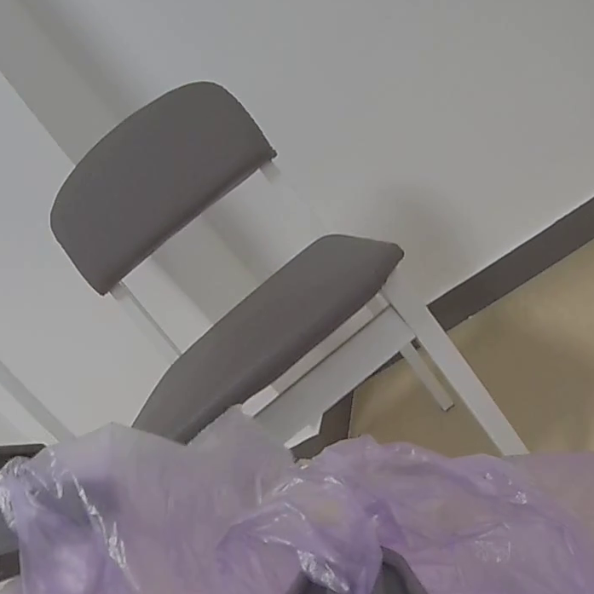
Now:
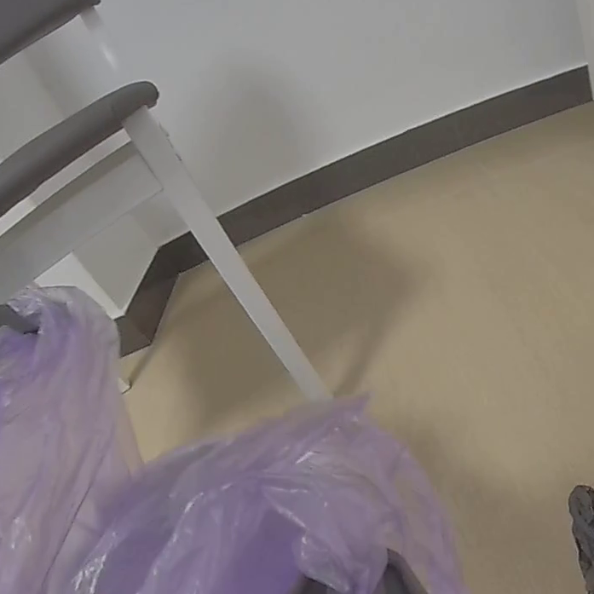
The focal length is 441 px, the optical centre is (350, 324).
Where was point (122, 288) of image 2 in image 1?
[311, 408]
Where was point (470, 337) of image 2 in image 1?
out of view
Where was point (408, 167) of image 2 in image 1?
[562, 255]
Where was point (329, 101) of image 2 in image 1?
[480, 208]
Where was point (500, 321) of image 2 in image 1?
out of view
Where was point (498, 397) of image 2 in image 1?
out of view
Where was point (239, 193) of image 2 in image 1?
hidden
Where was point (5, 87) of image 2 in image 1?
[182, 235]
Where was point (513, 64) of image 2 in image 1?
out of view
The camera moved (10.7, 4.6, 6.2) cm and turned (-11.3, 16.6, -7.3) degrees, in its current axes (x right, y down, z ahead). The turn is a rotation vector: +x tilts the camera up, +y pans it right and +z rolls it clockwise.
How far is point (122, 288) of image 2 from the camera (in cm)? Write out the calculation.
Match in image 1: (311, 408)
Lens distortion: too large to triangulate
Estimated depth ≈ 88.9 cm
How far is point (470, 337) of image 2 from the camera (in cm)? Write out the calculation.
Match in image 1: out of view, so can't triangulate
Estimated depth ≈ 57.5 cm
